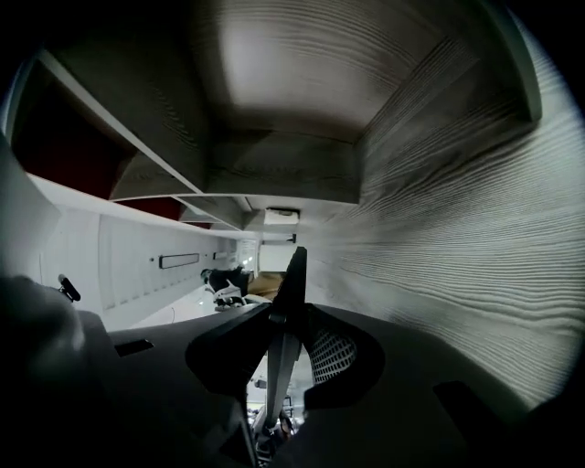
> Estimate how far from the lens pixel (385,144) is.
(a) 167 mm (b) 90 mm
a
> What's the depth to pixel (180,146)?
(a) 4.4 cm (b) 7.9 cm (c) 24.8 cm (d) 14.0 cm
d
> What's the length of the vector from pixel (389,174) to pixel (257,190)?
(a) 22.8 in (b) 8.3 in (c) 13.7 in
b
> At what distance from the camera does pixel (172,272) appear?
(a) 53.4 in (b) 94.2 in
b
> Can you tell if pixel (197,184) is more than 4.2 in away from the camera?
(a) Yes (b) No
a
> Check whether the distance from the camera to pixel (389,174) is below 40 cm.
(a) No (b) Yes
b
